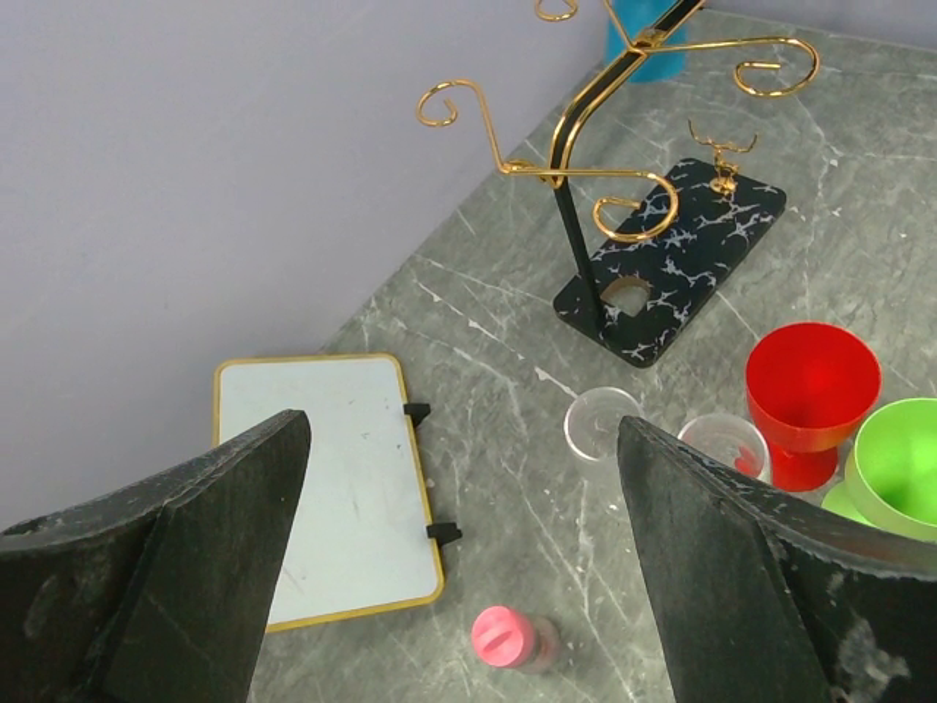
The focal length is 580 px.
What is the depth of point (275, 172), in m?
0.626
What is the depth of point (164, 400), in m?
0.679
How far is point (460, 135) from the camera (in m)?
0.774
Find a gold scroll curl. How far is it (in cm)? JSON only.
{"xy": [513, 167], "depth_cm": 41.9}
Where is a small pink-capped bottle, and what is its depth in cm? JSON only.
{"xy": [508, 637], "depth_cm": 42.0}
